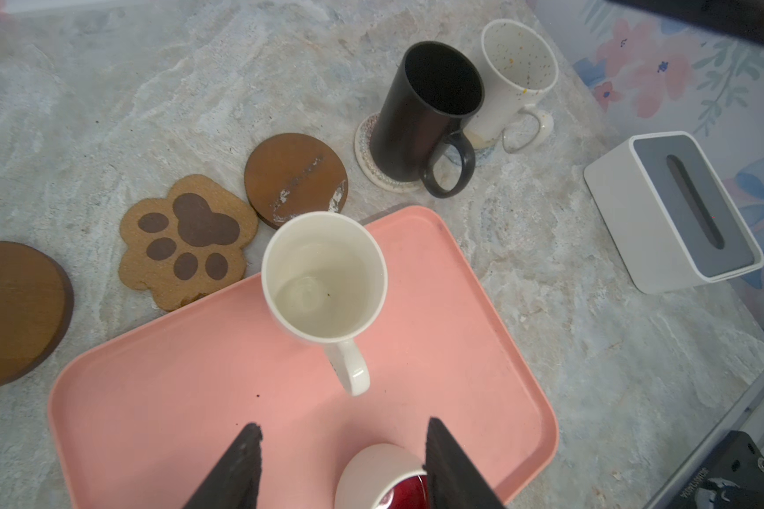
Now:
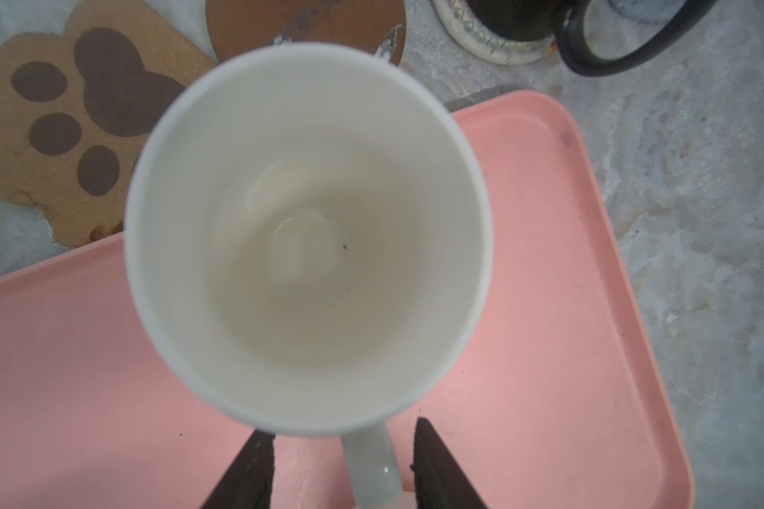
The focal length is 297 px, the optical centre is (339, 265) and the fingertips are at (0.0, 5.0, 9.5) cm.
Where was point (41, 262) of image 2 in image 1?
[154, 320]
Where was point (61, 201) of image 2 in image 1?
[163, 285]
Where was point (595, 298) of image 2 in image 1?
[476, 311]
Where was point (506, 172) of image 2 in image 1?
[412, 246]
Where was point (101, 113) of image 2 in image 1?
[187, 235]
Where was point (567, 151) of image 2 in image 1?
[442, 233]
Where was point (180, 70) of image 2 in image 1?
[230, 210]
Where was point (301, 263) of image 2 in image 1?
[305, 304]
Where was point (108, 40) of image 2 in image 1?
[191, 199]
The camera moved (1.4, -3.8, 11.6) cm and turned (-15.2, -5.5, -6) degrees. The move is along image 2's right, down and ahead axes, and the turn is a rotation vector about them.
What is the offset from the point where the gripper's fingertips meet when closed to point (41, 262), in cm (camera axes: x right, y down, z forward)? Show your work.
In image 1: (154, 320)
Lens distortion: small
With the camera's turn undone = (154, 320) rotated by (15.2, 5.5, 6) degrees = (192, 223)
Parallax in x = 192 - 41 = 151 px
Pixels from centre = 192 - 339 = -147 px
Depth = (focal length * move right - pixels from centre * move ahead) / parallax = (297 * 1.4 - (-147) * 11.6) / 151 = (415.8 - (-1705.2)) / 151 = 2121 / 151 = 14.0 cm
Right of the camera = (x - centre x) * depth / focal length = (41 - 339) * 14.0 / 297 = -14.0 cm
Down from the camera = (y - centre y) * depth / focal length = (262 - 265) * 14.0 / 297 = -0.1 cm
Offset = (right, down, depth) - fingertips = (-14.0, -0.1, 14.0) - (0.0, 5.0, 9.5) = (-14.0, -5.1, 4.5) cm
Would the fingertips close on that exact spot? no
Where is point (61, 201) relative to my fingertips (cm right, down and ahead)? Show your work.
In image 1: (163, 285)
Lens distortion: small
With the camera's turn undone = (163, 285) rotated by (15.2, 5.5, 6) degrees = (199, 190)
Parallax in x = 199 - 61 = 138 px
Pixels from centre = 199 - 339 = -140 px
Depth = (focal length * move right - pixels from centre * move ahead) / parallax = (297 * 1.4 - (-140) * 11.6) / 138 = (415.8 - (-1624)) / 138 = 2039.8 / 138 = 14.8 cm
Right of the camera ≈ -13.9 cm
Down from the camera ≈ -3.0 cm
Offset = (right, down, depth) - fingertips = (-13.9, -3.0, 14.8) - (0.0, 5.0, 9.5) = (-13.9, -8.0, 5.3) cm
Would the fingertips close on that exact spot? no
